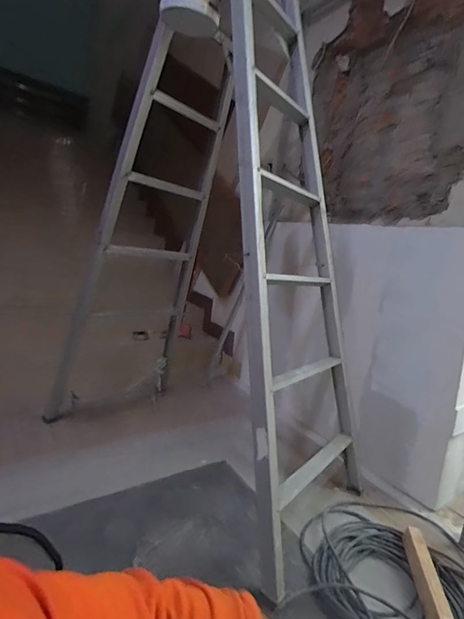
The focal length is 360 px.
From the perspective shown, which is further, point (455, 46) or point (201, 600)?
point (455, 46)

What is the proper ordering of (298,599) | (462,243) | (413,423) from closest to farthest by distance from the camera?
(298,599)
(462,243)
(413,423)

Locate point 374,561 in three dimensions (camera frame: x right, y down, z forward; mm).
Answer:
(407, 711, 1022)

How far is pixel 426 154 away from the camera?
147.8 cm

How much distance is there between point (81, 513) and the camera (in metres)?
1.12

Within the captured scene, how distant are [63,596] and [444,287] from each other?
1349 mm

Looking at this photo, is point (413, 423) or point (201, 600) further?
point (413, 423)

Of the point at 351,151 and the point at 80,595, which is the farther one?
the point at 351,151

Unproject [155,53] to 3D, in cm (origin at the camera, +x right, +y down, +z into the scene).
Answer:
(-26.1, -89.0, 120.3)

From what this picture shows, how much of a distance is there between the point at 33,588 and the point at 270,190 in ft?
6.26

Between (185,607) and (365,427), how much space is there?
1.21 m

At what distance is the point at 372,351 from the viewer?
4.772 feet

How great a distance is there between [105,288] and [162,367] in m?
0.53

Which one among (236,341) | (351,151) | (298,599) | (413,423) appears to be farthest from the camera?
(236,341)

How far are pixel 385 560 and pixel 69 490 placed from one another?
100.1 centimetres

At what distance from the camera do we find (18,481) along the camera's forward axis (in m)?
1.26

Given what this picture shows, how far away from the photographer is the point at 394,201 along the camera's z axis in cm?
158.1

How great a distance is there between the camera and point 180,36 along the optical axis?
1326 mm

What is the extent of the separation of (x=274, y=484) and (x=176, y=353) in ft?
3.94

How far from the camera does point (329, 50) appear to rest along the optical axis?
178.4 cm

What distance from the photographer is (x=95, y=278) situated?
154.6 cm

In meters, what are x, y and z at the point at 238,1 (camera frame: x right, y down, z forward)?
(0.020, -0.863, 0.940)

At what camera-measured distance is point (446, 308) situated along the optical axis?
123.2 centimetres
